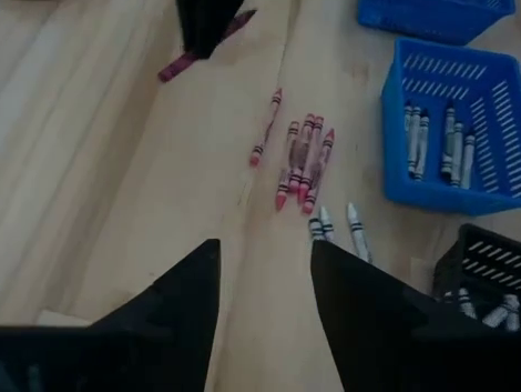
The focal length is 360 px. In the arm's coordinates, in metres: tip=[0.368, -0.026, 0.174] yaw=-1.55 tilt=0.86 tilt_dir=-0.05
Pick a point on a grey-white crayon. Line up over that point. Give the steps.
Grey-white crayon: pixel (356, 225)
Spot straight below the gripper: (231, 338)
Gap right in the image ≈ 0.105 m
Gap up in the image ≈ 0.088 m
Image right, in the arm's axes = (cos(yaw), sin(yaw)) = (cos(-1.55), sin(-1.55)) = (0.021, -1.000)
Image up, in the arm's axes = (-sin(yaw), cos(yaw)) = (1.000, 0.021)
Move = gap right * image right + gap up * image up = 0.105 * (0.021, -1.000) + 0.088 * (1.000, 0.021) = (0.090, -0.103) m
New position = tip + move = (0.368, -0.026) + (0.090, -0.103) = (0.458, -0.129) m
Distance to move = sqrt(0.090^2 + (-0.103)^2) = 0.137 m
Lined up before moving (within 0.02 m)? 0.137 >= 0.02, so no
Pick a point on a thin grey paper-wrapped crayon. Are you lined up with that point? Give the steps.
Thin grey paper-wrapped crayon: pixel (419, 169)
Spot straight below the gripper: (231, 338)
Gap right in the image ≈ 0.171 m
Gap up in the image ≈ 0.141 m
Image right, in the arm's axes = (cos(yaw), sin(yaw)) = (cos(-1.55), sin(-1.55)) = (0.021, -1.000)
Image up, in the arm's axes = (-sin(yaw), cos(yaw)) = (1.000, 0.021)
Move = gap right * image right + gap up * image up = 0.171 * (0.021, -1.000) + 0.141 * (1.000, 0.021) = (0.145, -0.168) m
New position = tip + move = (0.368, -0.026) + (0.145, -0.168) = (0.513, -0.194) m
Distance to move = sqrt(0.145^2 + (-0.168)^2) = 0.222 m
Lined up (within 0.02 m)? 0.222 >= 0.02, so no
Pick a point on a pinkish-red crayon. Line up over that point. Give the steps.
Pinkish-red crayon: pixel (324, 158)
Spot straight below the gripper: (231, 338)
Gap right in the image ≈ 0.084 m
Gap up in the image ≈ 0.153 m
Image right, in the arm's axes = (cos(yaw), sin(yaw)) = (cos(-1.55), sin(-1.55)) = (0.021, -1.000)
Image up, in the arm's axes = (-sin(yaw), cos(yaw)) = (1.000, 0.021)
Move = gap right * image right + gap up * image up = 0.084 * (0.021, -1.000) + 0.153 * (1.000, 0.021) = (0.155, -0.081) m
New position = tip + move = (0.368, -0.026) + (0.155, -0.081) = (0.523, -0.107) m
Distance to move = sqrt(0.155^2 + (-0.081)^2) = 0.175 m
Lined up before moving (within 0.02 m)? 0.175 >= 0.02, so no
